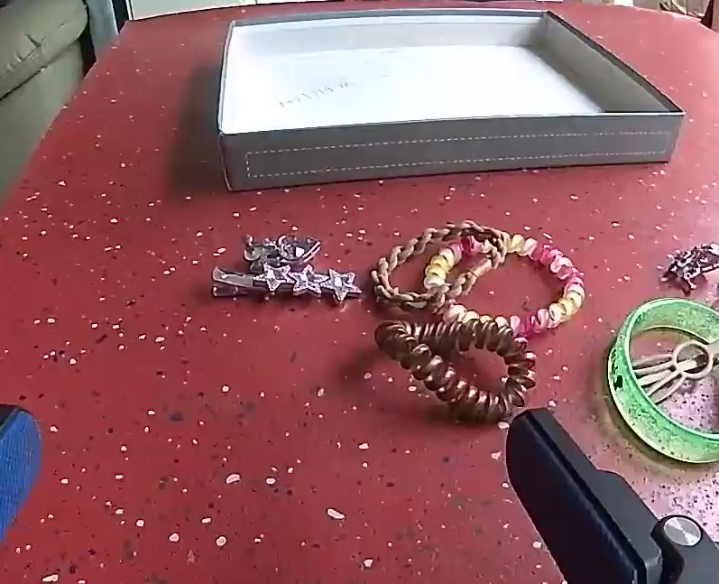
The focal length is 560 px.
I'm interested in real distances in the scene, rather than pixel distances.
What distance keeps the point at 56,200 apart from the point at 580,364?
0.969 ft

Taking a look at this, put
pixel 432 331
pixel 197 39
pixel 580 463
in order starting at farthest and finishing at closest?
pixel 197 39 > pixel 432 331 > pixel 580 463

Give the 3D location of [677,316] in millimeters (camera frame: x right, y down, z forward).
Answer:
(144, 13, 221)

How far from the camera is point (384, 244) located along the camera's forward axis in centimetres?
26.5

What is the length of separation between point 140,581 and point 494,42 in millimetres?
483

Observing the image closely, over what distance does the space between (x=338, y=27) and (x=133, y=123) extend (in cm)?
19.1

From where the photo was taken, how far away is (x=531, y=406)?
0.200 m

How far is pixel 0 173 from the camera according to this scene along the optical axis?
0.899 m

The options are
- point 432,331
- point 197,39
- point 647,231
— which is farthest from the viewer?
point 197,39

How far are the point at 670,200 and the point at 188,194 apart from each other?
0.937 ft

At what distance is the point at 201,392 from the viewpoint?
0.667 ft

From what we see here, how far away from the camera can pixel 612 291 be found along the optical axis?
24.3cm

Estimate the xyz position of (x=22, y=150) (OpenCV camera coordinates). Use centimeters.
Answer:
(-63.6, -26.6, 89.4)

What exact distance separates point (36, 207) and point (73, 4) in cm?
94.2

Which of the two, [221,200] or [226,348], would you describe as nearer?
[226,348]

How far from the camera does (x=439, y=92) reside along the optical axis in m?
0.379

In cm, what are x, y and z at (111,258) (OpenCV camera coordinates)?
(-12.4, -1.6, 25.9)

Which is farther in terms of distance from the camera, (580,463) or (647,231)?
(647,231)

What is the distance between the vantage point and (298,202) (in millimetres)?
288

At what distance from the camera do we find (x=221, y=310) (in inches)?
9.20

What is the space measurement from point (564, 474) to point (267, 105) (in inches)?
13.08

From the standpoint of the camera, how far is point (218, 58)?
0.454m

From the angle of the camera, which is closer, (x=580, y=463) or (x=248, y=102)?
(x=580, y=463)
